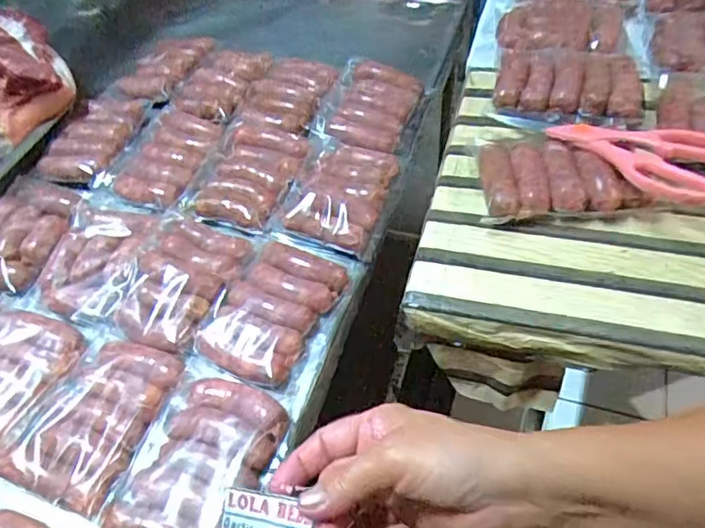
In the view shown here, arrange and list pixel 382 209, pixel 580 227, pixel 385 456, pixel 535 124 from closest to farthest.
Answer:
pixel 385 456, pixel 580 227, pixel 535 124, pixel 382 209

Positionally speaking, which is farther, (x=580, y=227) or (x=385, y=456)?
(x=580, y=227)

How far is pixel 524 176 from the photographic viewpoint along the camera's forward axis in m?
0.473

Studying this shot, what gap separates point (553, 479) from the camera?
30.4 cm

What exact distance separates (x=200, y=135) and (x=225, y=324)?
0.260 m

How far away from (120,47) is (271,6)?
0.245 metres

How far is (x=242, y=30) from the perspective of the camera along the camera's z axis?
913 mm

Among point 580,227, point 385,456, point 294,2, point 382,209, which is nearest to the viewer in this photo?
point 385,456

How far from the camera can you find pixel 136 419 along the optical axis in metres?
0.449

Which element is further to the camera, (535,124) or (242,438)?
(535,124)

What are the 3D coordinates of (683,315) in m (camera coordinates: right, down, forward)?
(0.234, 0.036, 0.412)

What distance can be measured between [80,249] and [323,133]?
0.277m

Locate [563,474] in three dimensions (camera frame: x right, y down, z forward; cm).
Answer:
(11.1, 11.0, 30.6)

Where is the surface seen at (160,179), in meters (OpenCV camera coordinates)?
(-0.200, -0.088, 0.608)

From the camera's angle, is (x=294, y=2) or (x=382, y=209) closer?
(x=382, y=209)

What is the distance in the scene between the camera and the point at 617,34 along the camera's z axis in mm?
606

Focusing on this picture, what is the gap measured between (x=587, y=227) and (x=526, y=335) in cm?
11.0

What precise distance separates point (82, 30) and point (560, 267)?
0.806m

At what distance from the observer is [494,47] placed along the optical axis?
0.627 m

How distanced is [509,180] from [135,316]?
1.103 ft

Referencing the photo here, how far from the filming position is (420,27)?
2.706 feet

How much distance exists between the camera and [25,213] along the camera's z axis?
596mm

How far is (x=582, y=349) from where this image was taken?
41.7 centimetres
